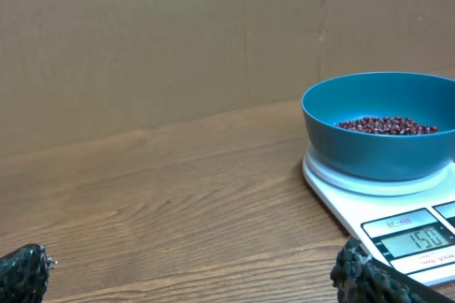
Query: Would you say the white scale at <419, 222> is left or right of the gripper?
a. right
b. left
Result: a
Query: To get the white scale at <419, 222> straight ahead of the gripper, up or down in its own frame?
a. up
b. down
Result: b
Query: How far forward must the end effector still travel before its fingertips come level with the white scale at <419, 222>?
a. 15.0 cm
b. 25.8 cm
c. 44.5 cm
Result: a
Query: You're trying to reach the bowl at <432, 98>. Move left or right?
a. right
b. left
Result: a
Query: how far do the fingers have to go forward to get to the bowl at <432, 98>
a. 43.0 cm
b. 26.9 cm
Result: b
